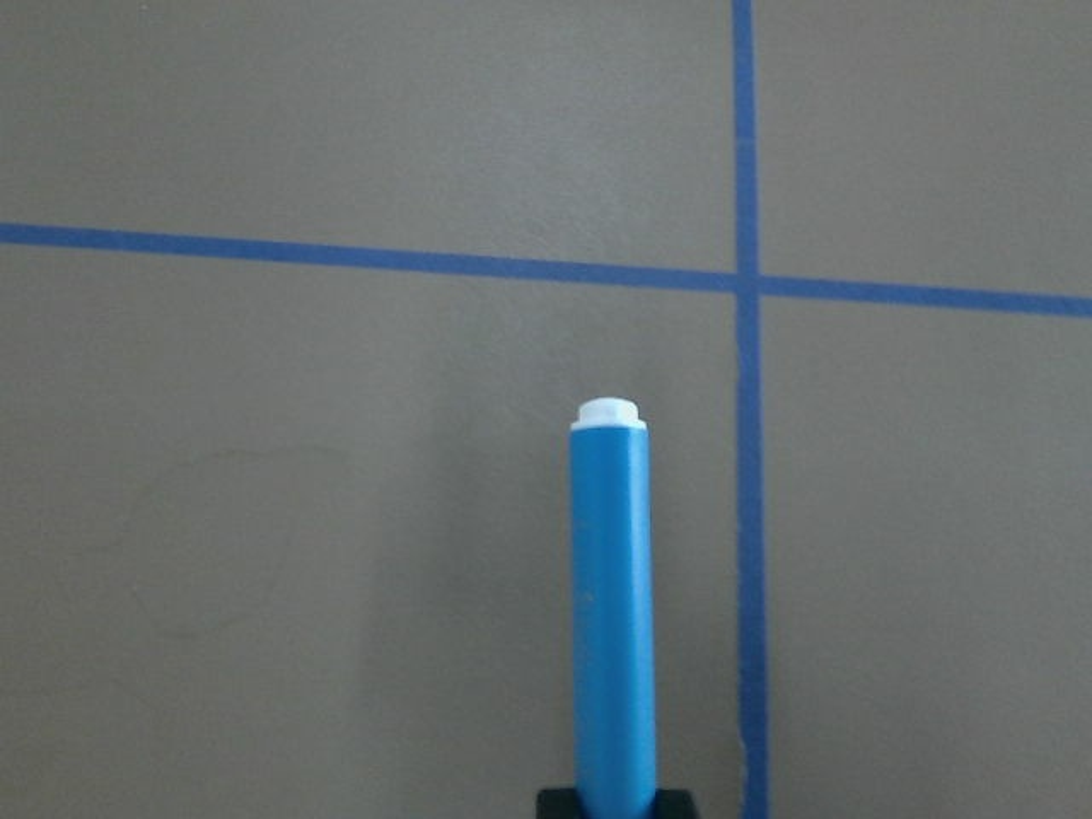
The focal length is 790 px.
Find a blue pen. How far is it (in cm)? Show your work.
Pixel: (608, 439)
Edges: (574, 609), (651, 607)
Size in the image = √((651 - 574)² + (609 - 607)²) = 77 px
Actual size ≈ 1.5 cm
Distance from the camera = focal length · actual size / size in the image = 790 · 1.5 / 77 = 15.4 cm
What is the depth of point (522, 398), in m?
0.316
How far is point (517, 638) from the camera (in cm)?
28.0
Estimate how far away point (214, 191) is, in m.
0.350
